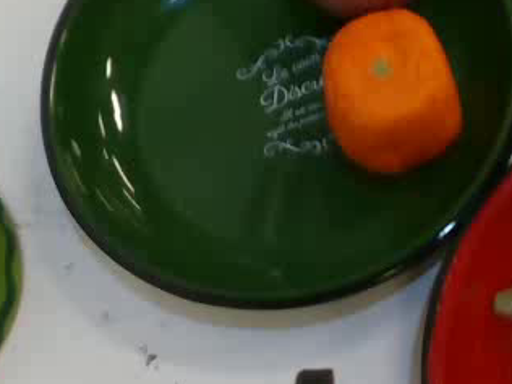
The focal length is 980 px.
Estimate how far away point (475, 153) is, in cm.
42.8
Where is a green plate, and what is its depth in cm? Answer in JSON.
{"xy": [196, 162], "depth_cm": 46.3}
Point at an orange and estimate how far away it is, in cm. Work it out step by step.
Position in the image: (391, 89)
Endpoints: (363, 17), (413, 166)
Size in the image = √((413 - 363)² + (166 - 17)²) = 157 px
True size ≈ 6.8 cm
Distance from the camera = focal length × true size / size in the image = 980 × 6.8 / 157 = 42.4 cm
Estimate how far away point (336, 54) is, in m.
0.420
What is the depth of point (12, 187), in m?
0.477
